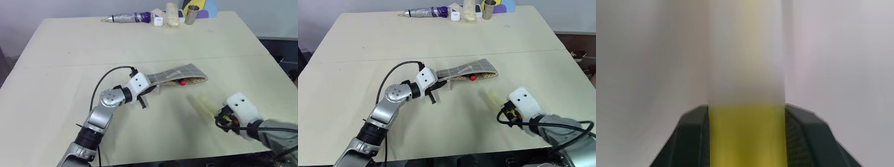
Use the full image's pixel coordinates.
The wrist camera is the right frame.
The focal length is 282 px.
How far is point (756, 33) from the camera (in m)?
0.090
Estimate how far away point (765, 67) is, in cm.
8.8
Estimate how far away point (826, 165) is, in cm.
6.3
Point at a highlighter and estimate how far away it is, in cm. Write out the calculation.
Position in the image: (746, 59)
Endpoints: (709, 69), (781, 68)
Size in the image = √((781 - 709)² + (69 - 68)²) = 72 px
True size ≈ 2.3 cm
Depth = focal length · true size / size in the image = 282 · 2.3 / 72 = 9.0 cm
